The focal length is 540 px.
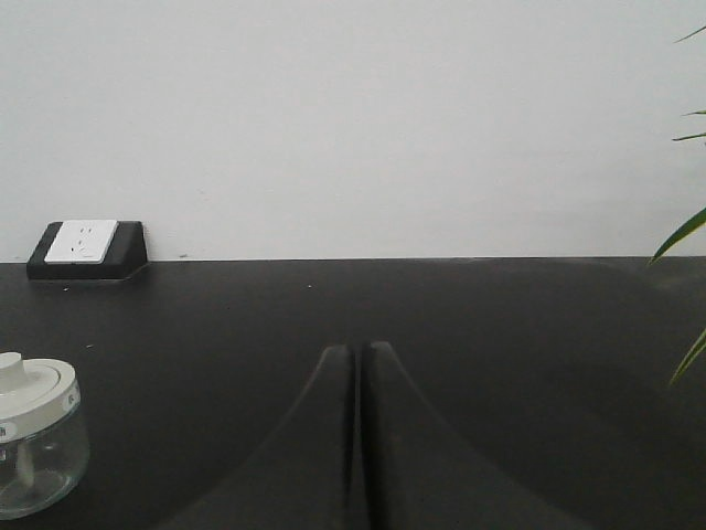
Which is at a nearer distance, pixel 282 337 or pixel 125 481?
pixel 125 481

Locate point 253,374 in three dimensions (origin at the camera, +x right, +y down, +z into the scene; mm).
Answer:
(-99, 127, 540)

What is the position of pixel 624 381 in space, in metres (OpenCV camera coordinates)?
(0.255, 0.126, 0.515)

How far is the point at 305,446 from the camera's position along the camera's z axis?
7.8 centimetres

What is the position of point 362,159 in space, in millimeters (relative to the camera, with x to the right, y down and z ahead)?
(15, -136, 846)

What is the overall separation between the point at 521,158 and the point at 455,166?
0.331 ft

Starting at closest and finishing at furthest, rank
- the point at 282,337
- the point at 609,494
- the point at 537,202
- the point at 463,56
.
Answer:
the point at 609,494, the point at 282,337, the point at 463,56, the point at 537,202

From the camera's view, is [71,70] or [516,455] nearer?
[516,455]

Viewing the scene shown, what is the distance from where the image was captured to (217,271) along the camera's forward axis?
843 millimetres

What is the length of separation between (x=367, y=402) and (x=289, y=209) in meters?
0.783

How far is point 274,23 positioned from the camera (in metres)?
0.787

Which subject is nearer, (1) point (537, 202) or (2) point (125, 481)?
(2) point (125, 481)

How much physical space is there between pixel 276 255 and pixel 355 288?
0.194m

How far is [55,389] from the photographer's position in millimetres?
365

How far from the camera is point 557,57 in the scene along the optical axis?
79.4 centimetres

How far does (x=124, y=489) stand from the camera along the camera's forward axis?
15.36 inches

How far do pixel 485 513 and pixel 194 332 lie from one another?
0.612m

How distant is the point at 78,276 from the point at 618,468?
2.423 feet

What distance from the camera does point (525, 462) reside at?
409mm

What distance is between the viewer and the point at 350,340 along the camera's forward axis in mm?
608

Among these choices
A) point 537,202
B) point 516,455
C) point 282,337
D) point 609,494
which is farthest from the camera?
point 537,202

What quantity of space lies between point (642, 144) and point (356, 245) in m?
0.461

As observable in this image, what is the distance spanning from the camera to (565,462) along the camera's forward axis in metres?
0.408
